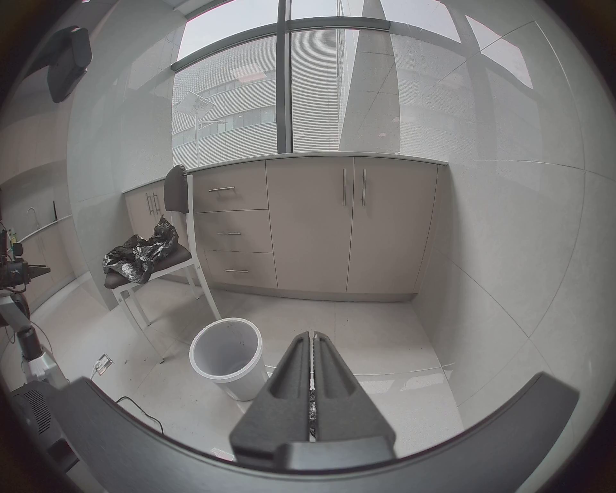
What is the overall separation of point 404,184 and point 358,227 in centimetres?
27.0

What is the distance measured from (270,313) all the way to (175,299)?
2.376ft

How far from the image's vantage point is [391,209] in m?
0.66

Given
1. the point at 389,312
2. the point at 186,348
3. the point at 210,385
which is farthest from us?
the point at 389,312

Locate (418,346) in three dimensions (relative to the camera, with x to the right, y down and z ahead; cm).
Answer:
(51.5, 46.6, 61.3)

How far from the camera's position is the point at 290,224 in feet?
2.48

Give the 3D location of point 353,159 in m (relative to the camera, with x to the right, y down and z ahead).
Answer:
(0.180, -0.348, 0.607)

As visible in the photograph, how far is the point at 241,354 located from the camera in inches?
22.51

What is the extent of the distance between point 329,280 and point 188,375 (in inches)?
31.42

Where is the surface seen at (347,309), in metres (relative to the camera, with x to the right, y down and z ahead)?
(0.226, 0.359, 0.892)

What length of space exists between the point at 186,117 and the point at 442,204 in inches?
81.34

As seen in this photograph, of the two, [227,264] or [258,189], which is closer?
[258,189]

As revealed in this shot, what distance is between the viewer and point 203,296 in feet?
3.28

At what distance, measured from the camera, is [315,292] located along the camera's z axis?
37.28 inches

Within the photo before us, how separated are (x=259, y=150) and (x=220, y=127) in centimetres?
43.7

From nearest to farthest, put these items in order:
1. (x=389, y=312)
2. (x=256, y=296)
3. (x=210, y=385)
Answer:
(x=210, y=385), (x=389, y=312), (x=256, y=296)

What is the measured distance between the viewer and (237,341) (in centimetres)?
55.0

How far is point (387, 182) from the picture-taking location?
0.62 meters

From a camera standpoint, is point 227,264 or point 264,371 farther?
point 227,264

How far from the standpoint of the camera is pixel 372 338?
2.284 feet

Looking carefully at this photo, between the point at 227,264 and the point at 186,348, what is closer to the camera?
the point at 186,348

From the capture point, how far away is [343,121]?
3.108 ft

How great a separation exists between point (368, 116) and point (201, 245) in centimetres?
137.0
